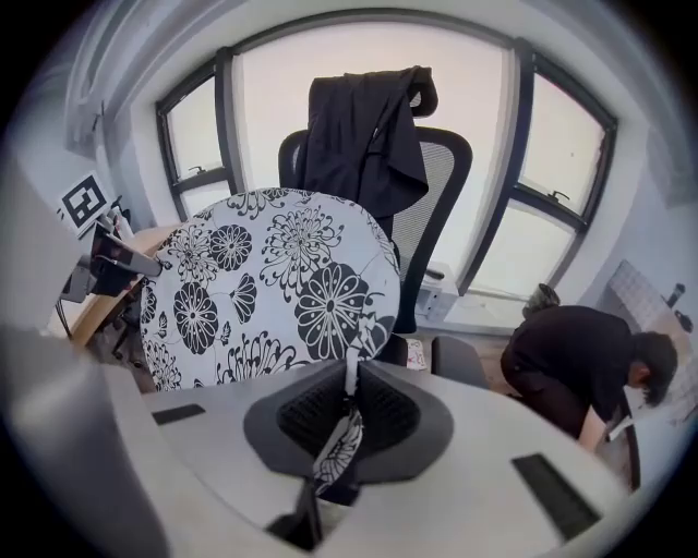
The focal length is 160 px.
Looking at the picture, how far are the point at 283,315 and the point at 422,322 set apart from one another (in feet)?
3.178

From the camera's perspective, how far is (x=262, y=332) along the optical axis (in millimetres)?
149

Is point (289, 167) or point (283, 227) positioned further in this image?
point (289, 167)

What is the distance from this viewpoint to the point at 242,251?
0.637ft

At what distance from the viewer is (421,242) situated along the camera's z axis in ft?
1.168

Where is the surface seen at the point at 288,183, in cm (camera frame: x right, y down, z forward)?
(-18.0, -27.4, 42.0)

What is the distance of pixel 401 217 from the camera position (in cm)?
35.1

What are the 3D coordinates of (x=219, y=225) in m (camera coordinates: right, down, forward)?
(-0.199, -0.081, 0.205)

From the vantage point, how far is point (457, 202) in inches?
30.31

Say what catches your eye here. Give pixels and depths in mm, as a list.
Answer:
- cushion (268, 289): 163 mm

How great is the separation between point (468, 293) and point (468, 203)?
2.218 ft

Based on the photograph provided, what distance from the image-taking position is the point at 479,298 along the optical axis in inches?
41.83

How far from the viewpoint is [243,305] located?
16.2 cm

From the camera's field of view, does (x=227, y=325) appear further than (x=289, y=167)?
No

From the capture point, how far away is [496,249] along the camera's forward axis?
34.02 inches

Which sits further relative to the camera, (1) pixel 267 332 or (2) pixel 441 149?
(2) pixel 441 149

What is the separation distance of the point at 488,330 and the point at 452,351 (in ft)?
3.505

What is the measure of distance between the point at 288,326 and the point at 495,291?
58.92 inches
